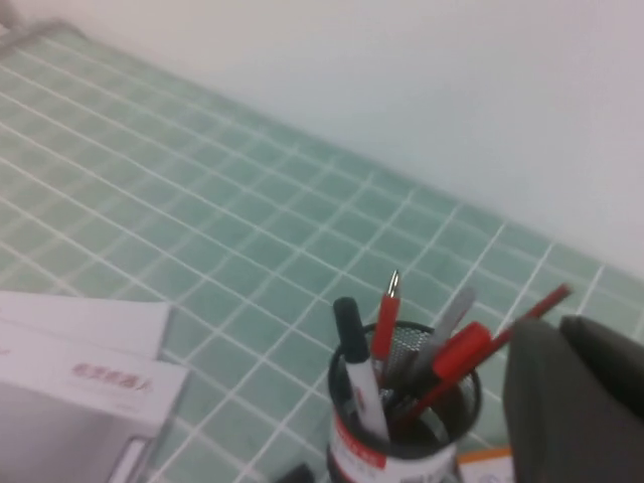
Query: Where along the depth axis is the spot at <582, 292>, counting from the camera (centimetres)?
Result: 58
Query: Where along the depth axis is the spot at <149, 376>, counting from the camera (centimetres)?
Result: 49
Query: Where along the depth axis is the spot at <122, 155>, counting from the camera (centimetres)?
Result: 71
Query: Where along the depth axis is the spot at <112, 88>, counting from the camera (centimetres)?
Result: 82
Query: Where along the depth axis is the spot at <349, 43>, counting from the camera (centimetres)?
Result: 62
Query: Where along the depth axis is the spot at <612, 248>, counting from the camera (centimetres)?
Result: 58
